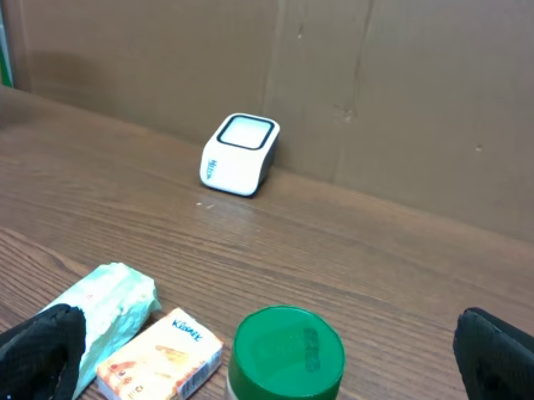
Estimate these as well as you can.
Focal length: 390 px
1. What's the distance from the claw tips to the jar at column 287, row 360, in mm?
134 millimeters
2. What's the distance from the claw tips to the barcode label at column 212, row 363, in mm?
218 millimeters
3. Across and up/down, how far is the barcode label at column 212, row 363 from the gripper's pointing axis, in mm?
left 44 millimeters, then down 168 millimeters
